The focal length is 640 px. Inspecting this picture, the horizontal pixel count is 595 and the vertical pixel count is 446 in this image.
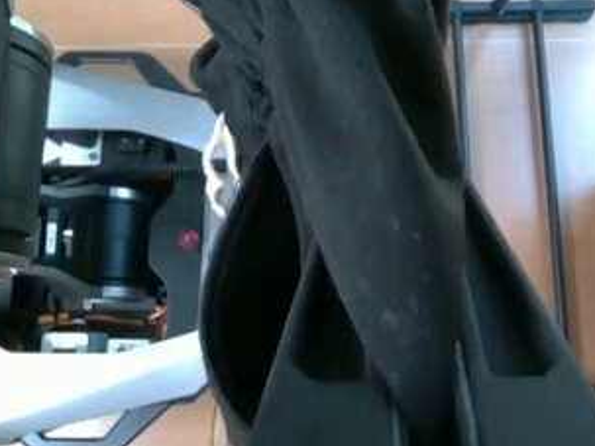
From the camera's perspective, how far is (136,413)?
953 millimetres

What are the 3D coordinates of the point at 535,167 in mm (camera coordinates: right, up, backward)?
(458, 105, -1183)

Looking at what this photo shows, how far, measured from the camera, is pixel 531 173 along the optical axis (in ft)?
3.877

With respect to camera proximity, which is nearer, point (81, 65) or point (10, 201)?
point (10, 201)

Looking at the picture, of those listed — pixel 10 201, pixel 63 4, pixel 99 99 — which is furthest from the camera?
pixel 63 4

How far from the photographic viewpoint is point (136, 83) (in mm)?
1021

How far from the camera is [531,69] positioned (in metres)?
1.210

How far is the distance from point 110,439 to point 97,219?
32.6cm

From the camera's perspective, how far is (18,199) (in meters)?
0.473

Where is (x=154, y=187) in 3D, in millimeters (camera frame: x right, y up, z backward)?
(-218, 54, -1001)

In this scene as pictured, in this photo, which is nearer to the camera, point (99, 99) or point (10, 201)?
point (10, 201)

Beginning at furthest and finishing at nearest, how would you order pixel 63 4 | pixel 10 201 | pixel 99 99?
pixel 63 4 > pixel 99 99 > pixel 10 201

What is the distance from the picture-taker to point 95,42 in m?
1.256

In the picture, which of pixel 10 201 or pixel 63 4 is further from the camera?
pixel 63 4

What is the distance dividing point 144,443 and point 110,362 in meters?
0.301

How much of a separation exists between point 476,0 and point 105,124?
75.4 centimetres

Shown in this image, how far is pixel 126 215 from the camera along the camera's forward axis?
3.299 feet

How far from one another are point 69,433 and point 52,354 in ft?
0.432

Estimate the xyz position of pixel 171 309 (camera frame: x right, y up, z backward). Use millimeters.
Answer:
(-181, -127, -951)

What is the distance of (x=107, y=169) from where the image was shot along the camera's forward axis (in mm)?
1005

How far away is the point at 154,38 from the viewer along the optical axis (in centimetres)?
125.8

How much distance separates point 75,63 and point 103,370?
48.3 centimetres

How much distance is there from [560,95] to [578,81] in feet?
0.151
